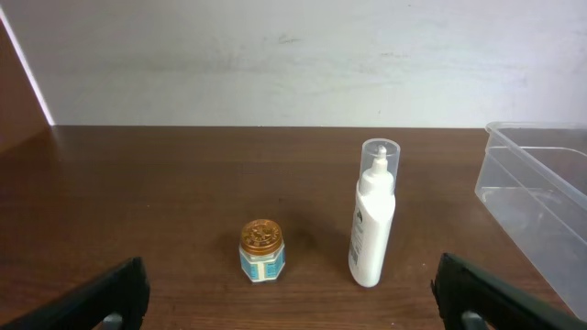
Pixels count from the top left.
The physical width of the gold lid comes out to 3.8 cm.
